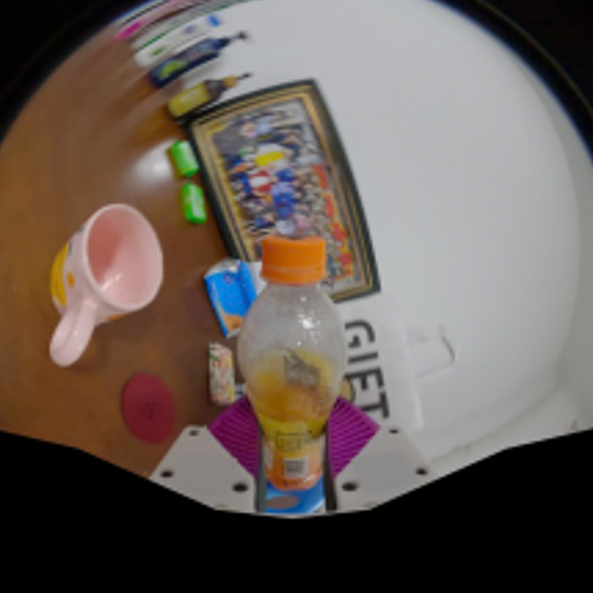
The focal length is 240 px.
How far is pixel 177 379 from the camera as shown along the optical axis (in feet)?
0.998

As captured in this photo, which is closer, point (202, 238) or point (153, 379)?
point (153, 379)

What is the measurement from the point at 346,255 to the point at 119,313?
0.565 metres

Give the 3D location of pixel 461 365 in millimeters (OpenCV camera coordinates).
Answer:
(705, 290, 813)

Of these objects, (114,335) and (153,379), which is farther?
(153,379)

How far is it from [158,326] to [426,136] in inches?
31.02

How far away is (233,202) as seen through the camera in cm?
54.4

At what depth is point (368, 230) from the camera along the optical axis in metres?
0.577

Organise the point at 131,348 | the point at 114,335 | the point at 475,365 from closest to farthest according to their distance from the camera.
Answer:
the point at 114,335 < the point at 131,348 < the point at 475,365

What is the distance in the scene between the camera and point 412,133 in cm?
50.2

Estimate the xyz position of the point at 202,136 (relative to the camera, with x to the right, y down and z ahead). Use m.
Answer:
(-0.230, -0.397, 0.464)

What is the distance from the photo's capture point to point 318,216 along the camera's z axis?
581mm

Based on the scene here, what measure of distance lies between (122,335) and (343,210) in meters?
0.550

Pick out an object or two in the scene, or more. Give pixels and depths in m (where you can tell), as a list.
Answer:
- pink mug [108,268]: 0.207 m
- white table [453,186]: 0.552 m
- blue packet [230,290]: 0.460 m
- clear plastic bottle [290,365]
- dark pink disc [150,409]: 0.232 m

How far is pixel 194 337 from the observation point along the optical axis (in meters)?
0.375

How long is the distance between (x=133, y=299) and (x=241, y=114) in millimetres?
527

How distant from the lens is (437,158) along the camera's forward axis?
524mm

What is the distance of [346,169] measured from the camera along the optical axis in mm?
522
